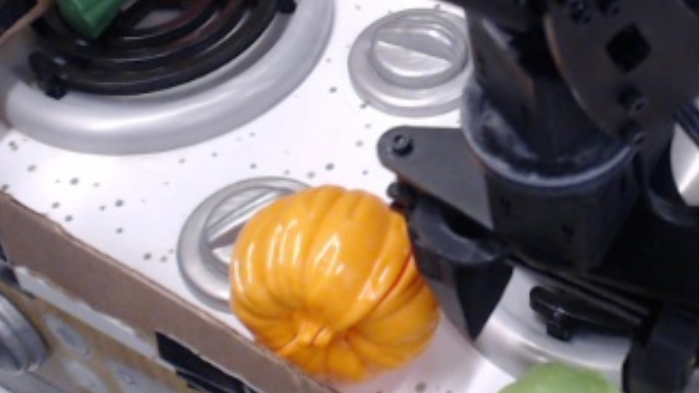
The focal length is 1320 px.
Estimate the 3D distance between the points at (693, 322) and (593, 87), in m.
0.092
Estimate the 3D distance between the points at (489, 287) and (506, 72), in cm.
12.3
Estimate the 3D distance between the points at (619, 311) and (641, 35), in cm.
9.8
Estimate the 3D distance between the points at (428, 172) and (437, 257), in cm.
2.4
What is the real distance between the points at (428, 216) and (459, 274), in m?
0.019
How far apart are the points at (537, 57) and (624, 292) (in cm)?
9.8
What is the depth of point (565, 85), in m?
0.251
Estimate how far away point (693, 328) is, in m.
0.310
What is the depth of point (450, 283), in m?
0.341
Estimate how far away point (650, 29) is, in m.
0.240
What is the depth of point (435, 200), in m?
0.332
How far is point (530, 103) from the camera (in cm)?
25.6
